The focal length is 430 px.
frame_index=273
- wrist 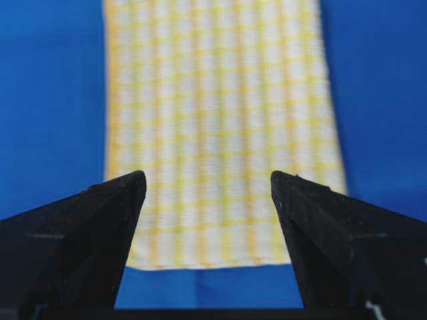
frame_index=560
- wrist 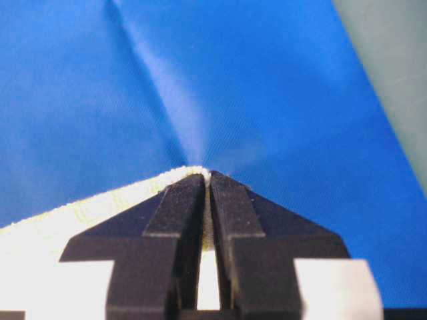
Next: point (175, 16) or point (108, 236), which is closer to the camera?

Point (108, 236).

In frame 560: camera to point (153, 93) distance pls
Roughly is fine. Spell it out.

Two hundred sixty-eight millimetres.

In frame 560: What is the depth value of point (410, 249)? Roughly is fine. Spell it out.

Two hundred fifty-seven millimetres.

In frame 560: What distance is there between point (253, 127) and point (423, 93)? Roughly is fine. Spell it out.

One hundred four millimetres.

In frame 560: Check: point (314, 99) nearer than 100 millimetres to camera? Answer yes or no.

No.

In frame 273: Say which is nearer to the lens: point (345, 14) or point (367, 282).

Point (367, 282).

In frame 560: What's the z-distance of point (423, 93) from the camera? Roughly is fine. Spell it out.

Two hundred sixty-four millimetres.

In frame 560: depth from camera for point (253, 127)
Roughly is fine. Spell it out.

Two hundred sixty-seven millimetres.

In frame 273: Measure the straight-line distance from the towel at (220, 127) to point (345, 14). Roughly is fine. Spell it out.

One hundred six millimetres.

